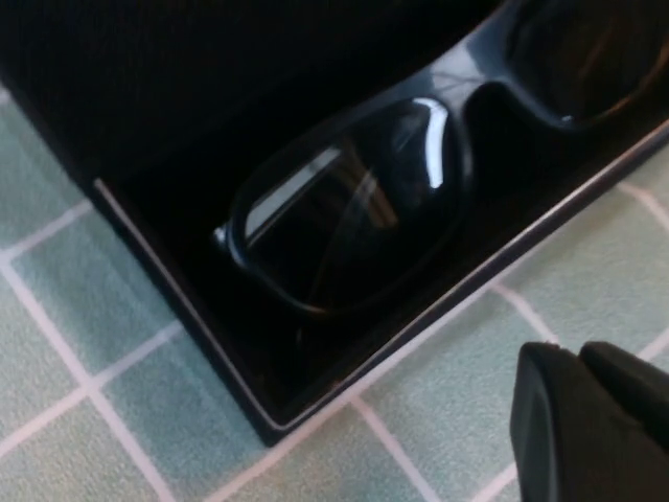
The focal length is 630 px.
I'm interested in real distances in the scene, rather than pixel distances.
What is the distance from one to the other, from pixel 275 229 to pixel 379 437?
0.189ft

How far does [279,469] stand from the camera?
0.150 metres

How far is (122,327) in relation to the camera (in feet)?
0.518

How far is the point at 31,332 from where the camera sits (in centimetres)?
15.7

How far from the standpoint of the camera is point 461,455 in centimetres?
15.3

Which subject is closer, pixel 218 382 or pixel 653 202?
pixel 218 382

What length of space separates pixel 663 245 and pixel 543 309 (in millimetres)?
39

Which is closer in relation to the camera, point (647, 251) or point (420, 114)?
point (420, 114)

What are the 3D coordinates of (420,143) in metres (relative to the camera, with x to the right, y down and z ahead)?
(0.020, -0.027, 0.141)

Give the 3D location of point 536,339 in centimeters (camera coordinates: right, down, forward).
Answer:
(5.2, 1.9, 16.2)

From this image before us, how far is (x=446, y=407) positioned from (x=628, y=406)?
7.1 cm

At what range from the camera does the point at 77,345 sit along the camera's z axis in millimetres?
156

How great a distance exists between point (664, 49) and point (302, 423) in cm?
12.4

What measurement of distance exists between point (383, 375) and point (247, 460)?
0.038m

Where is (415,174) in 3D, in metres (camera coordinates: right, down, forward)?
(0.019, -0.020, 0.140)

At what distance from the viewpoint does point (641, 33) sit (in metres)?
0.153

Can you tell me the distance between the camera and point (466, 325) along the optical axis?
0.531 ft

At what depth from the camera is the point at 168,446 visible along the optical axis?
0.150m

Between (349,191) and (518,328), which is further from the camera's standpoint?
(518,328)

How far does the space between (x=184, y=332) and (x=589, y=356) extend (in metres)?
0.094

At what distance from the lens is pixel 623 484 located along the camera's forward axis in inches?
2.57
